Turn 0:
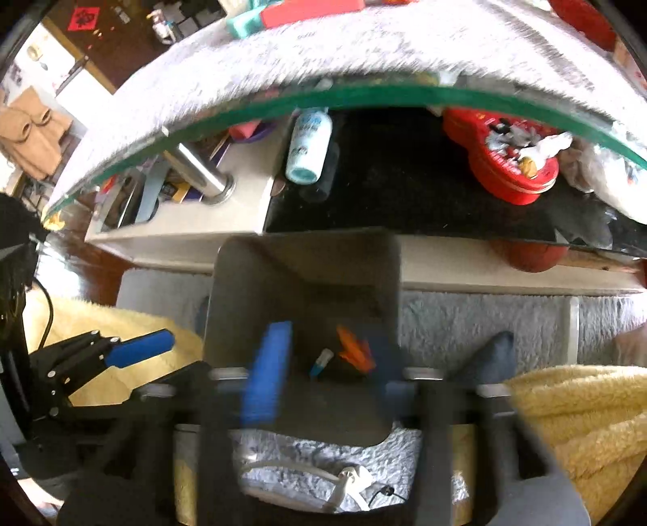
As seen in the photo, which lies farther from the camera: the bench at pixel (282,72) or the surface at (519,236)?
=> The surface at (519,236).
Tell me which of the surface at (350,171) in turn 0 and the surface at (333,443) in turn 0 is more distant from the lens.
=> The surface at (350,171) in turn 0.
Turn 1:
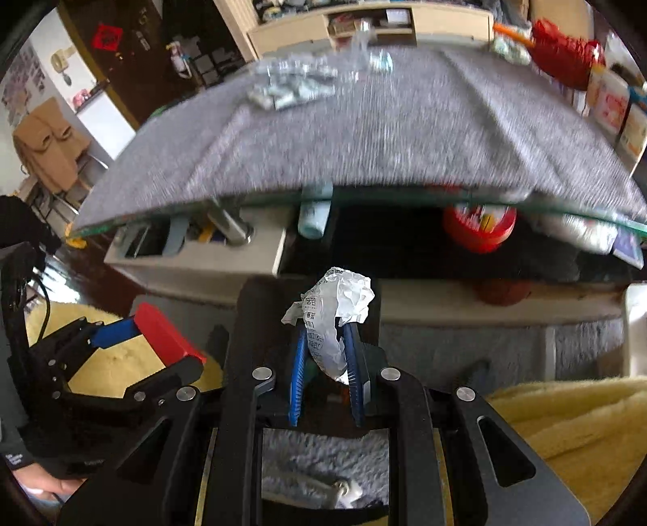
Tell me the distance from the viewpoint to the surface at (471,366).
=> 394 mm.
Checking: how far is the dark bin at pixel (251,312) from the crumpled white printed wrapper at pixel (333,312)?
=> 242 mm.
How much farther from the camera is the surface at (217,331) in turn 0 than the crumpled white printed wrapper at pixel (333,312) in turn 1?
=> 141 mm.
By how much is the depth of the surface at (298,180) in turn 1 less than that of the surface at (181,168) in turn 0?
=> 57 mm.
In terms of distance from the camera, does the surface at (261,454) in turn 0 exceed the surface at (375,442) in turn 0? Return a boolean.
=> True
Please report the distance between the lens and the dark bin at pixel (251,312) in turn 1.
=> 317 mm.
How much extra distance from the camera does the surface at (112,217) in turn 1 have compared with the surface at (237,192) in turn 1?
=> 74 mm.
